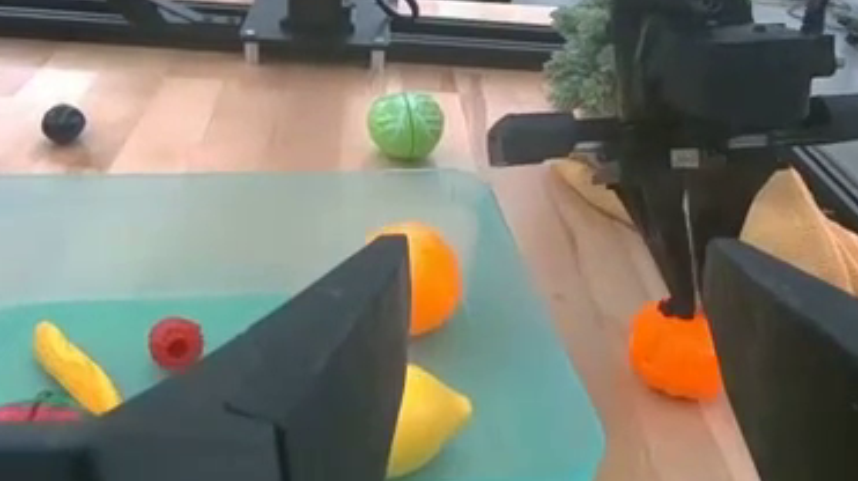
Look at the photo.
Prompt: If you cropped rows off the bottom of the photo one at a time, which of the orange round fruit @ (433,255) or the lemon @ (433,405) would disappear first?
Response: the lemon

Prompt: If rows were numbered upward starting from the bottom edge, which of the lemon or the orange round fruit @ (433,255) would be in a lower-numbered row?
Response: the lemon

